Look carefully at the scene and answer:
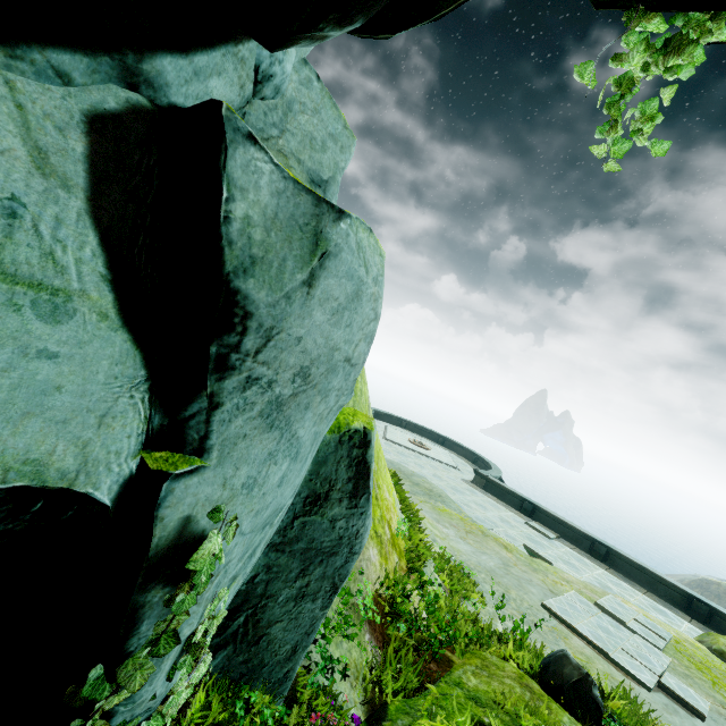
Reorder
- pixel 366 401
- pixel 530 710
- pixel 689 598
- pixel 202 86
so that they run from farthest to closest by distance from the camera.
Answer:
pixel 689 598 → pixel 366 401 → pixel 530 710 → pixel 202 86

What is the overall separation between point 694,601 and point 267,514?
805 inches

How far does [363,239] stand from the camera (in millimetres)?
2760

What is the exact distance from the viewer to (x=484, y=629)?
614 centimetres

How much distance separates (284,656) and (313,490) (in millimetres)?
1627

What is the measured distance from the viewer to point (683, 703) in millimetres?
7672

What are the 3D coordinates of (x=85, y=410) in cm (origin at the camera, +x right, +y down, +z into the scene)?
(-126, 21, 164)

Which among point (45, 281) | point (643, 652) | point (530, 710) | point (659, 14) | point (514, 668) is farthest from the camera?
point (643, 652)

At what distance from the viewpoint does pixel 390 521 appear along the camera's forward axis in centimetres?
692

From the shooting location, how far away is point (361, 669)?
4590 millimetres

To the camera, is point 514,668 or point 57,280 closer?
point 57,280

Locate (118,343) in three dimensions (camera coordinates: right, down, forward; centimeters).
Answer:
(-119, -10, 177)

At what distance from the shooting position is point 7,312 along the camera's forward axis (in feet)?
4.64

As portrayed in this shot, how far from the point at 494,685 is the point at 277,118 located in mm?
6453

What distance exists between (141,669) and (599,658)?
10.3 metres

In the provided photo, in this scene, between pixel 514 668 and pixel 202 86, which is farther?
pixel 514 668

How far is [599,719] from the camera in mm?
4656

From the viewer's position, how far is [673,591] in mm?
15391

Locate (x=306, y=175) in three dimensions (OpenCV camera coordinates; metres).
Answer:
(-0.47, -1.56, 3.01)

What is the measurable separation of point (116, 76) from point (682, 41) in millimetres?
3226

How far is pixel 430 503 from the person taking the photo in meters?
14.3

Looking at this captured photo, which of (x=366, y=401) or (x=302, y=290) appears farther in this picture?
(x=366, y=401)

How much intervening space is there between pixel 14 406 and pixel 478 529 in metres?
14.5
